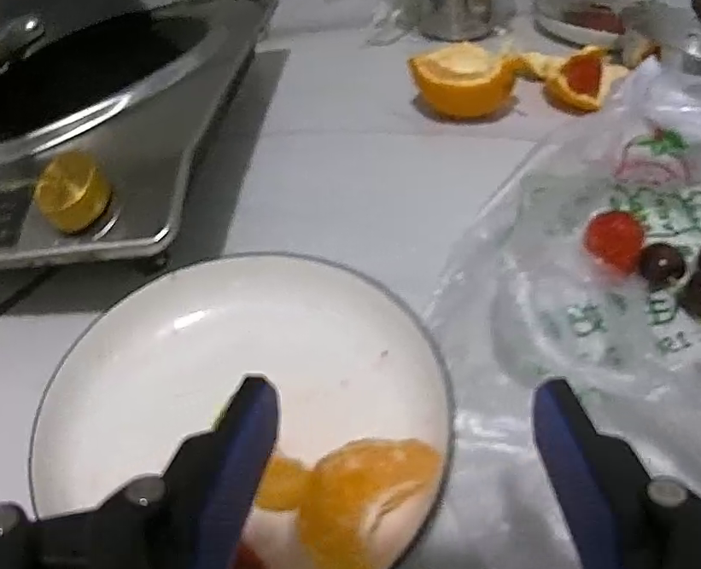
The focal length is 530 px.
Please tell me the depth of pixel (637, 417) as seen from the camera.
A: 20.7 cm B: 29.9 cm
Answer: A
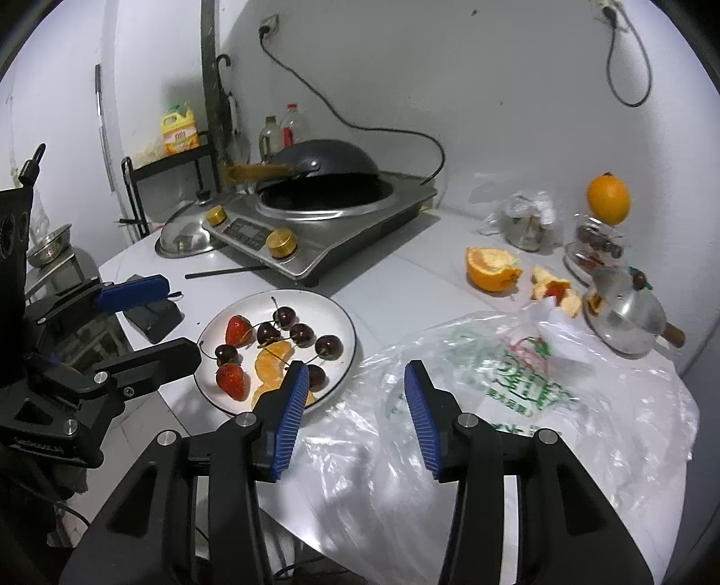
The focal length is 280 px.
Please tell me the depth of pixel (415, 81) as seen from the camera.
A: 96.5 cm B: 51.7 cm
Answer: B
